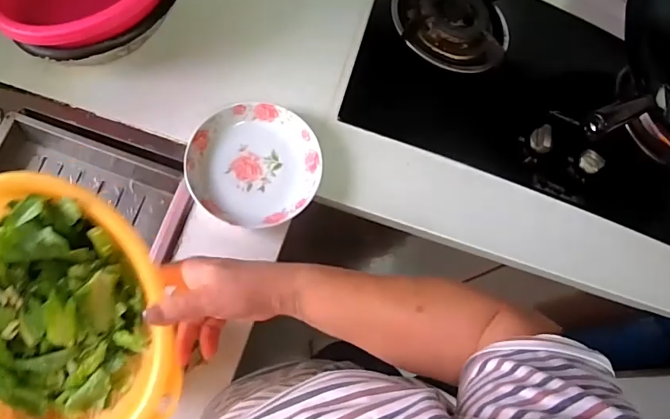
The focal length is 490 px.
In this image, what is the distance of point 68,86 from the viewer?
66.0cm

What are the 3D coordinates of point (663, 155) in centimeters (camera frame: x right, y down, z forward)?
(62.4, -9.0, 76.5)

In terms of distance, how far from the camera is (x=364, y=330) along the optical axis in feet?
1.307

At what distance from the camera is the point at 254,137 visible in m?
0.649

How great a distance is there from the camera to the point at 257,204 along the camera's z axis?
2.030ft

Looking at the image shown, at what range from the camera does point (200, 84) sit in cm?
70.3

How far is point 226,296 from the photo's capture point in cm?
37.7

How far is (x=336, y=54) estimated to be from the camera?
76.7 centimetres

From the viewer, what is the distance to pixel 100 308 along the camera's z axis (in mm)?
415

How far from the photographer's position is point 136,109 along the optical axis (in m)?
0.659

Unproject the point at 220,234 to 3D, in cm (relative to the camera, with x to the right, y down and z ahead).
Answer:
(-14.3, 3.3, 60.5)
